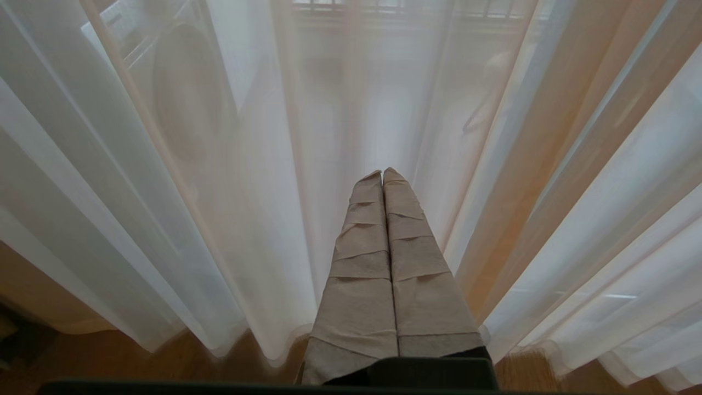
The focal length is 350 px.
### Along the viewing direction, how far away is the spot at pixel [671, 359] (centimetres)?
Roughly 94 centimetres.

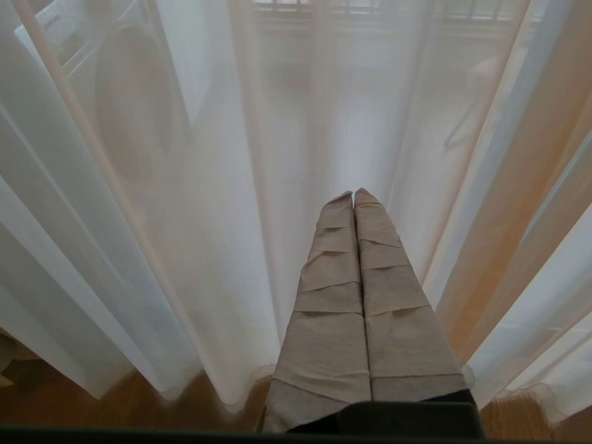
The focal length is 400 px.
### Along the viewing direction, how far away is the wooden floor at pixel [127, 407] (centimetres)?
Roughly 111 centimetres.

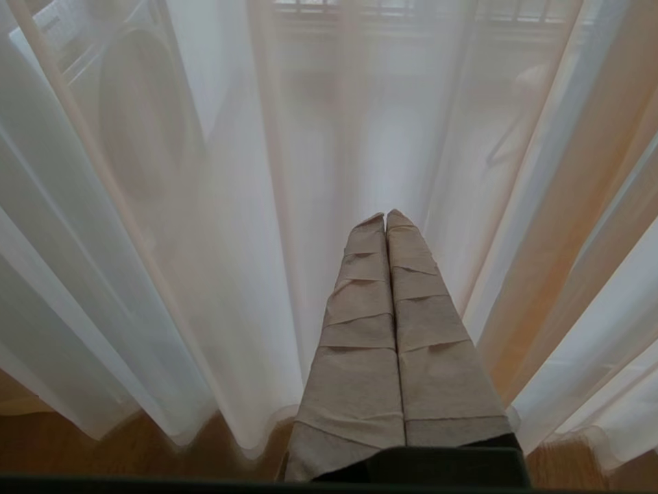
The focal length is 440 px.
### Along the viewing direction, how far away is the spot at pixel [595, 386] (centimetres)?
Roughly 78 centimetres.

